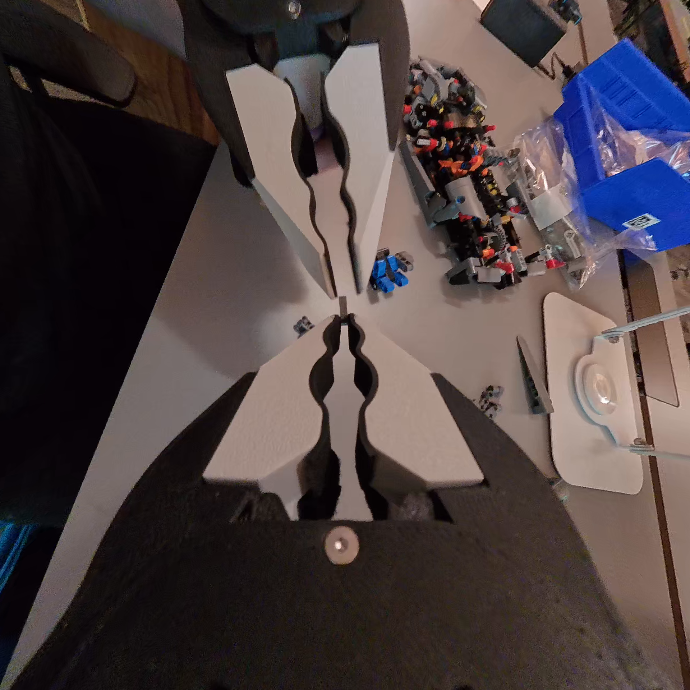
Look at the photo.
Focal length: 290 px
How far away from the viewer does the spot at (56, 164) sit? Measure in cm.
The distance from the camera to the spot at (56, 164) is 19.9 cm.
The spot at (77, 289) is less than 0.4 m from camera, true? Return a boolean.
True
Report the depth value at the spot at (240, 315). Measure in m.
The spot at (240, 315) appears at a camera distance of 0.210 m.
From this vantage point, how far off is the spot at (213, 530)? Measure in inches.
The z-distance from the camera to the spot at (213, 530) is 2.0 in.
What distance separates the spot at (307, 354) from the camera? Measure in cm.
The estimated depth of the spot at (307, 354) from the camera is 10.3 cm.
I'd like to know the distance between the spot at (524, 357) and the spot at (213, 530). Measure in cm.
Measured in 3D, the distance from the spot at (524, 357) to the spot at (213, 530) is 34.6 cm.
